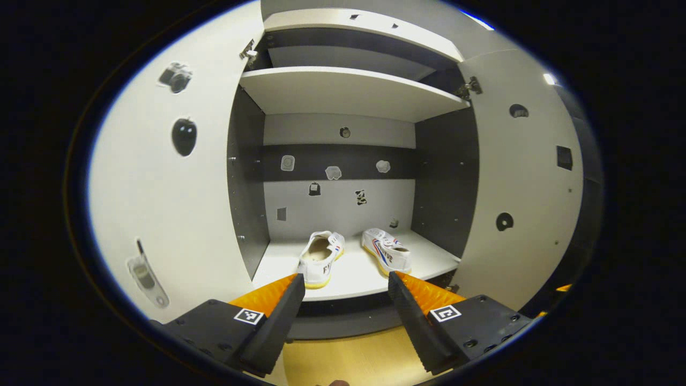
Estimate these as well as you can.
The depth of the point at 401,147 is 0.487 m.
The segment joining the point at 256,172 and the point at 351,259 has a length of 0.332 m.
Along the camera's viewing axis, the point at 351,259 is 0.384 m out.
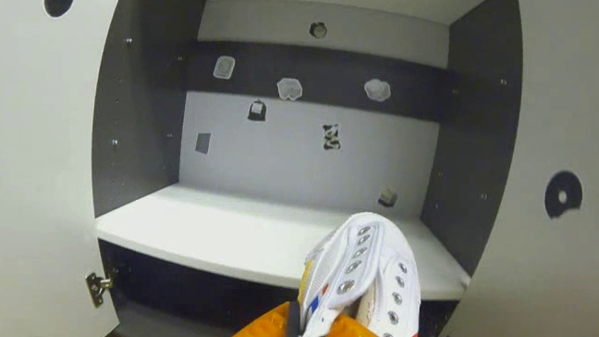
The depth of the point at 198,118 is 0.540 m.
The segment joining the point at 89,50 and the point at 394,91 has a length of 0.481 m.
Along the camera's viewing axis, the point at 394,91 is 0.497 m out.
